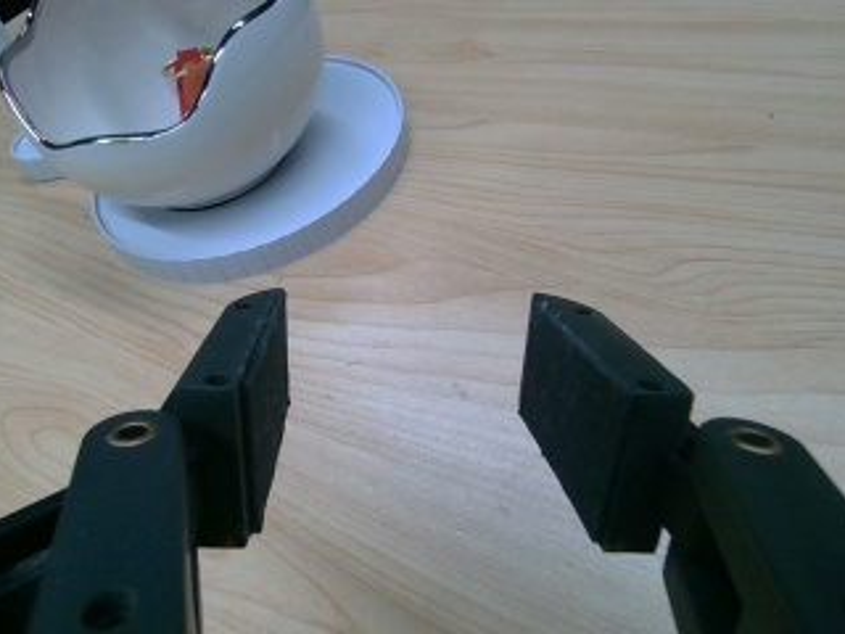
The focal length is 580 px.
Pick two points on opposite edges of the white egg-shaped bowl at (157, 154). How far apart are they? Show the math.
Physical size ≈ 12.4 cm
Opposite edges: (9, 104), (312, 104)
Apparent size = 312 - 9 = 303 px
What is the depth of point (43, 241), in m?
0.309
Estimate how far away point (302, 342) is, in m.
0.225
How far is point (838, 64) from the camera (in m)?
0.254
